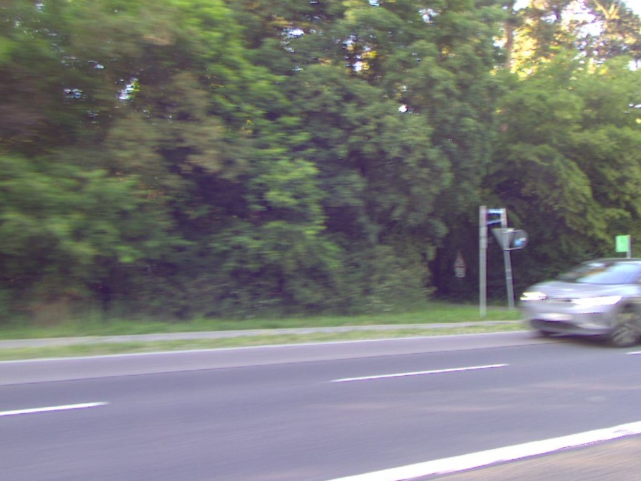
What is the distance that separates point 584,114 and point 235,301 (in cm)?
1907

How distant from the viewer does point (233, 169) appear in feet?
53.5

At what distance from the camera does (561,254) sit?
3159cm

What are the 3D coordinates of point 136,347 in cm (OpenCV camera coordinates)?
(-281, 156, 962)

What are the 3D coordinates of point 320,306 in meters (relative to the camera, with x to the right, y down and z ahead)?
(-0.04, 1.84, 18.52)

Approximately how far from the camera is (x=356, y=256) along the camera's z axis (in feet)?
65.8

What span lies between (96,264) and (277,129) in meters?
5.91

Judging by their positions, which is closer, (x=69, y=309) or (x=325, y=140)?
(x=69, y=309)

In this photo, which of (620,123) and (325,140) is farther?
(620,123)

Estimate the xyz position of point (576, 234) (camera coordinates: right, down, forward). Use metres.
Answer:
(11.00, -0.23, 28.97)

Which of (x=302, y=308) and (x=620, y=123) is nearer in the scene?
(x=302, y=308)

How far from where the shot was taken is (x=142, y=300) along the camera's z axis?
15.9 m

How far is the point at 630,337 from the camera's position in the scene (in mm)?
12846

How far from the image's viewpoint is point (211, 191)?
1846 cm

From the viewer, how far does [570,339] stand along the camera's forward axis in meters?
12.2

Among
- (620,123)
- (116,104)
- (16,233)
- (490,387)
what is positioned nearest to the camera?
(490,387)

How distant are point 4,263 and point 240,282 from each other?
588 centimetres

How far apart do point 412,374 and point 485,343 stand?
3410mm

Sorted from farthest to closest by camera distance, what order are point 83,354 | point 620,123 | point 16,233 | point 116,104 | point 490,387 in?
point 620,123, point 116,104, point 16,233, point 83,354, point 490,387

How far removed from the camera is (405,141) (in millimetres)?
19611

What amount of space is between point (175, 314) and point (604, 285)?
31.9ft

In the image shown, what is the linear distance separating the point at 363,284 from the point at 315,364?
452 inches

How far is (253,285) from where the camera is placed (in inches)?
690
